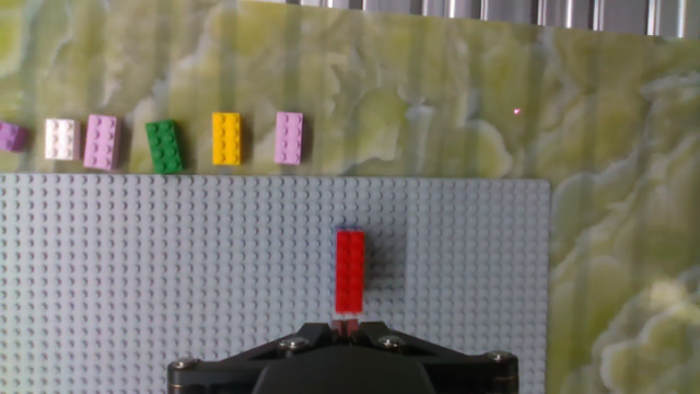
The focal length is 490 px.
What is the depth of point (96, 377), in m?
0.306
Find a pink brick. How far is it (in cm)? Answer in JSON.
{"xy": [103, 125], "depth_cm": 29.5}
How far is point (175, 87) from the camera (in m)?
0.307
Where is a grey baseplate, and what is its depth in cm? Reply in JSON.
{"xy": [164, 267], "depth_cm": 30.8}
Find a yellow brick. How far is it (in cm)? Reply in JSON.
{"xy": [224, 120], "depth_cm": 30.0}
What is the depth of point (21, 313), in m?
0.302
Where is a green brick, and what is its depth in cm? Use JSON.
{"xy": [159, 129], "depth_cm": 29.8}
